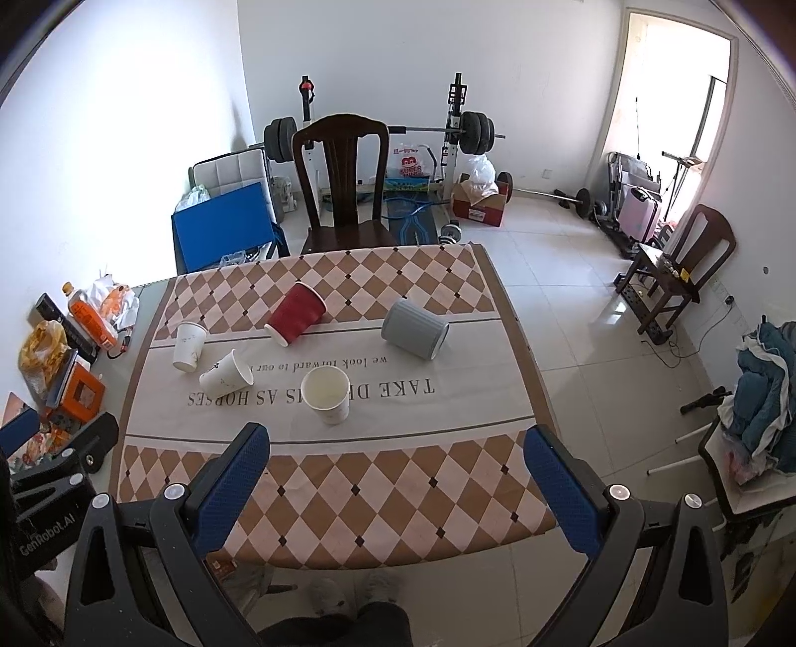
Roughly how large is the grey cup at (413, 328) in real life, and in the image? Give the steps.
Real span ≈ 10.8 cm
Endpoints: (386, 314), (442, 343)
Span in the image = √((442 − 386)² + (343 − 314)²) = 63 px
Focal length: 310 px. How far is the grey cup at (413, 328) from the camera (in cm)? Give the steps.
Distance from the camera = focal length × real span / span in the image = 310 × 10.8 / 63 = 53.1 cm
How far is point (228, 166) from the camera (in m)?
1.119
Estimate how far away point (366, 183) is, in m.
2.121
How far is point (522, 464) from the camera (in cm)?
44.3
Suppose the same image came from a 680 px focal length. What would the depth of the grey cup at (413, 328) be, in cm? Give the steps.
Distance from the camera = focal length × real span / span in the image = 680 × 10.8 / 63 = 116.6 cm
